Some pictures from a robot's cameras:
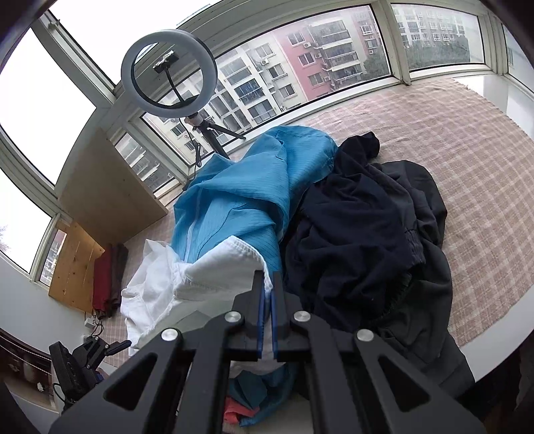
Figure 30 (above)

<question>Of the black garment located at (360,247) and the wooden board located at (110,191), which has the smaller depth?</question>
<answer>black garment</answer>
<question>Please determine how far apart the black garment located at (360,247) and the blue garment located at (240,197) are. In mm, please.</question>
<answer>175</answer>
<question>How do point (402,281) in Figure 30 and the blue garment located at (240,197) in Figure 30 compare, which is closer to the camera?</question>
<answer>point (402,281) in Figure 30</answer>
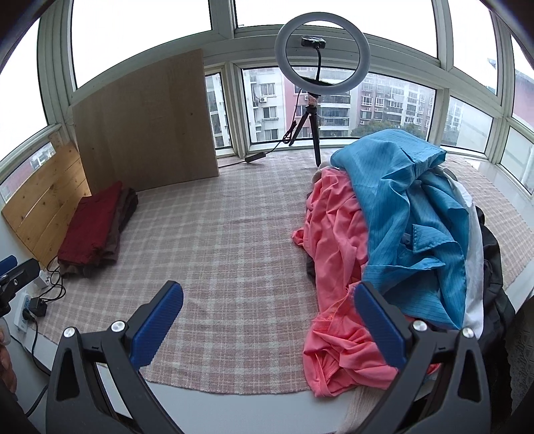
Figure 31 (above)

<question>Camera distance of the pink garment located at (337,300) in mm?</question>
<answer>237</answer>
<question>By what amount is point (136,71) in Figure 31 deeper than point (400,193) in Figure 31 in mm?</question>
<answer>174</answer>
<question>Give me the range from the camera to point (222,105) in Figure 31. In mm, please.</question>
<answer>561</answer>
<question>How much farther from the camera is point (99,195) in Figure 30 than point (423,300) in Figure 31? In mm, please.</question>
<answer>415</answer>
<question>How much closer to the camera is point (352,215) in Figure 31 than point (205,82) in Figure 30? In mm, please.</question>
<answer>74</answer>
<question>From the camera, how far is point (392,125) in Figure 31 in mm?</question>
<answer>646</answer>
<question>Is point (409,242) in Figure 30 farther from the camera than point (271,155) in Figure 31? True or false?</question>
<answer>False.</answer>
